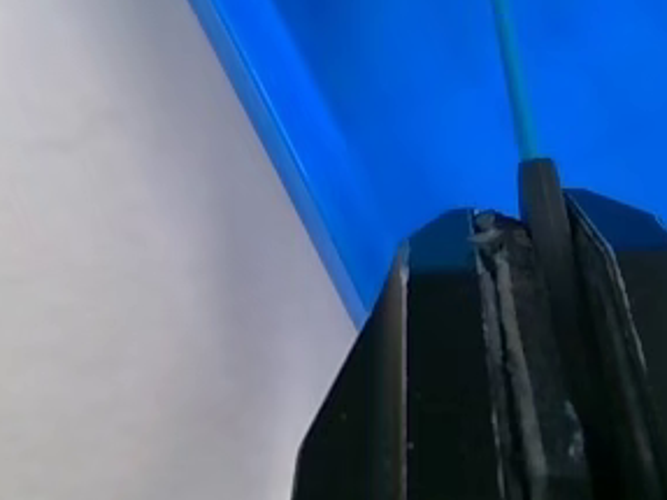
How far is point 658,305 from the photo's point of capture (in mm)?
67

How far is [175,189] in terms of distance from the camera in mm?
238

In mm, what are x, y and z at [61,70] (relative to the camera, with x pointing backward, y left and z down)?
(-247, 70, -47)

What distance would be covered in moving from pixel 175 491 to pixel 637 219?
166mm

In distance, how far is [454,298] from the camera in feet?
0.234

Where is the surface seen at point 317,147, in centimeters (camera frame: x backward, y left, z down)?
(-15.3, 0.2, -1.7)

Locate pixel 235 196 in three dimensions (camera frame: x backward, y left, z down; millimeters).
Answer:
(-237, 24, -14)

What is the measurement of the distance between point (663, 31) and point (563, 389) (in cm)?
19.9

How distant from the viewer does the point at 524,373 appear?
0.066 m

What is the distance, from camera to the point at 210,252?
0.234m

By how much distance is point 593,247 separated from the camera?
75 millimetres

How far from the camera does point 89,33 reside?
0.250 metres

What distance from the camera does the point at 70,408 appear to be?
22.5cm

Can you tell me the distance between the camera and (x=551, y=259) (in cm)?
8.0
